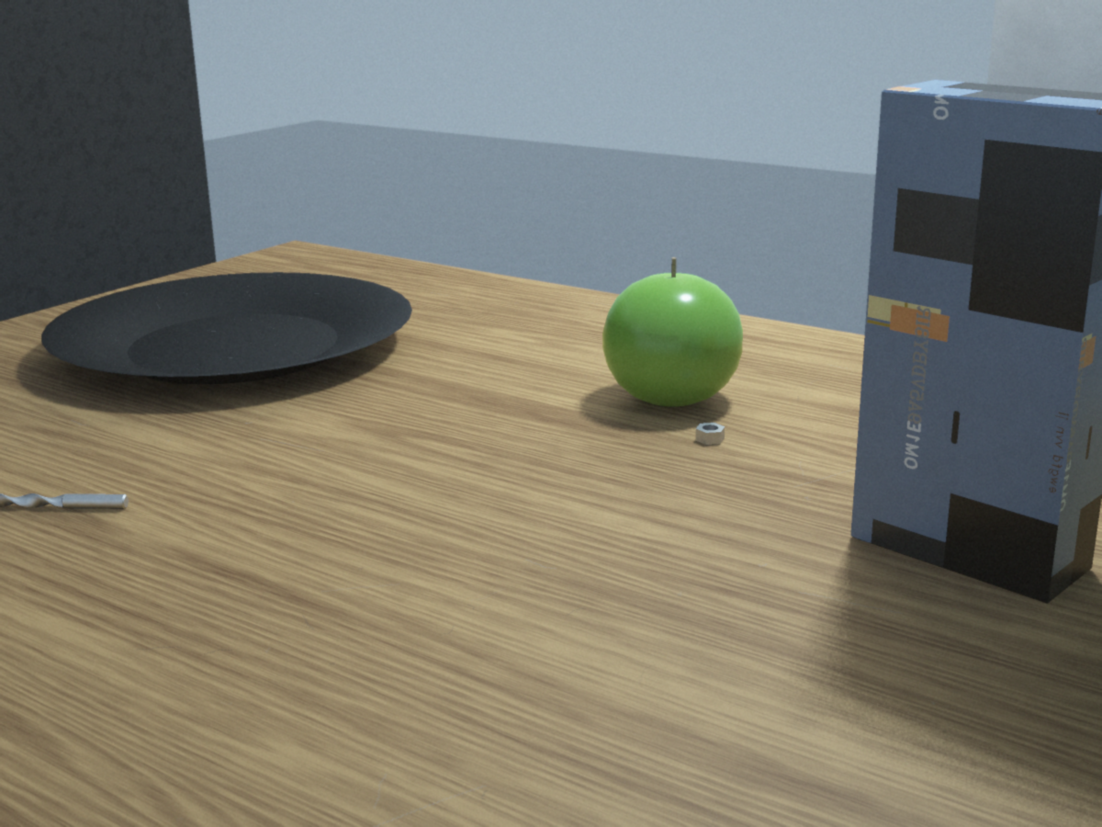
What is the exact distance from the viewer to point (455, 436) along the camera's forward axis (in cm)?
68.5

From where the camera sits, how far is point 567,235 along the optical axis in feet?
14.009

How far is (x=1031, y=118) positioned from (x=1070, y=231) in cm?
4.1

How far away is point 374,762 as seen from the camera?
0.423m

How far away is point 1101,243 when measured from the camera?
18.31 inches

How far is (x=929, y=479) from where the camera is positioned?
532 mm

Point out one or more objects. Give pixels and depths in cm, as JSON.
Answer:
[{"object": "nut", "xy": [710, 434], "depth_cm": 66.5}]

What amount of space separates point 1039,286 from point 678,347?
0.753ft

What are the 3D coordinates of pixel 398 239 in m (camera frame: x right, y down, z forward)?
(-0.486, -0.554, 4.259)

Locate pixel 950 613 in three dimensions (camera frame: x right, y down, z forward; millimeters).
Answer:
(151, 75, 506)

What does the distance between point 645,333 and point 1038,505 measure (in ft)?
0.782

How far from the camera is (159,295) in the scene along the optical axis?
88.9 centimetres

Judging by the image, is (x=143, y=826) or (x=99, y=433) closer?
(x=143, y=826)

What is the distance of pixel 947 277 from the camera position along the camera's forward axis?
0.504 metres

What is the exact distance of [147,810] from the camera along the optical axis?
0.402 meters

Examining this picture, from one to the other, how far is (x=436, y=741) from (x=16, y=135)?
0.744 metres

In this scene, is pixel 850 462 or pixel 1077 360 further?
pixel 850 462

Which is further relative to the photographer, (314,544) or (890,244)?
(314,544)
